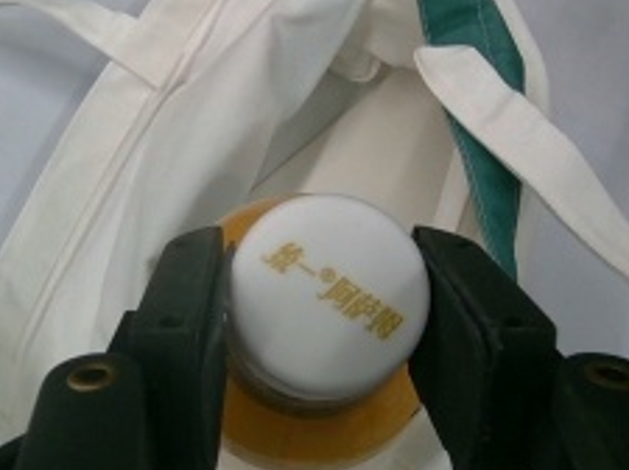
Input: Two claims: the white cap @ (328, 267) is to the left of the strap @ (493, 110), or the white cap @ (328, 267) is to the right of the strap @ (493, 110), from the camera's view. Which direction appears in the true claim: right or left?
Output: left
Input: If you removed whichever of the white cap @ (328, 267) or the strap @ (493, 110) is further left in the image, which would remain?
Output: the strap
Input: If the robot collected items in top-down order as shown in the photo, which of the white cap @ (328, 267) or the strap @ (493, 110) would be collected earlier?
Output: the strap
